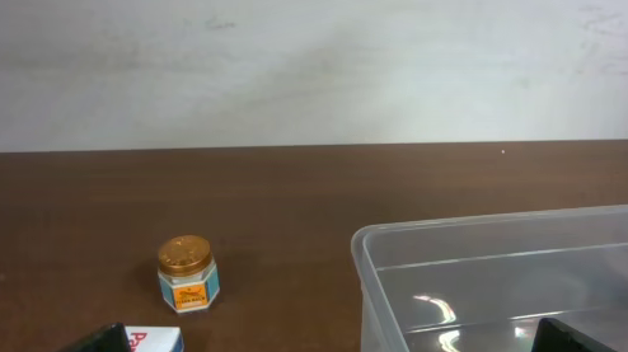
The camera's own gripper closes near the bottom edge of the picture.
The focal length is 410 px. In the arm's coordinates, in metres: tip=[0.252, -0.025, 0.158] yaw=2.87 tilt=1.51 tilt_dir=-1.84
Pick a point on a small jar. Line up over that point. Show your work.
Small jar: at (188, 272)
Going straight down, the gripper lands: below the picture
Offset right in the picture ≈ -0.104 m
Offset up in the picture ≈ 0.171 m
Picture right, in the arm's axes = (cos(yaw), sin(yaw)) = (cos(2.87), sin(2.87)) = (-0.963, 0.268)
Picture up, in the arm's axes = (-sin(yaw), cos(yaw)) = (-0.268, -0.963)
Move = offset right * picture right + offset up * picture up = -0.104 * (-0.963, 0.268) + 0.171 * (-0.268, -0.963) = (0.054, -0.193) m
New position = tip + move = (0.252, -0.025) + (0.054, -0.193) = (0.306, -0.218) m
Distance to move = sqrt(0.054^2 + (-0.193)^2) = 0.200 m
Lined up already (within 0.02 m)? 0.200 >= 0.02, so no
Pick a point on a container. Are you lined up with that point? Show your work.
Container: at (465, 277)
Going straight down, the gripper lands: below the picture
Offset right in the picture ≈ 0.098 m
Offset up in the picture ≈ 0.163 m
Picture right, in the arm's axes = (cos(yaw), sin(yaw)) = (cos(2.87), sin(2.87)) = (-0.963, 0.268)
Picture up, in the arm's axes = (-sin(yaw), cos(yaw)) = (-0.268, -0.963)
Move = offset right * picture right + offset up * picture up = 0.098 * (-0.963, 0.268) + 0.163 * (-0.268, -0.963) = (-0.138, -0.131) m
New position = tip + move = (0.252, -0.025) + (-0.138, -0.131) = (0.114, -0.156) m
Distance to move = sqrt((-0.138)^2 + (-0.131)^2) = 0.190 m
Lined up (within 0.02 m)? 0.190 >= 0.02, so no
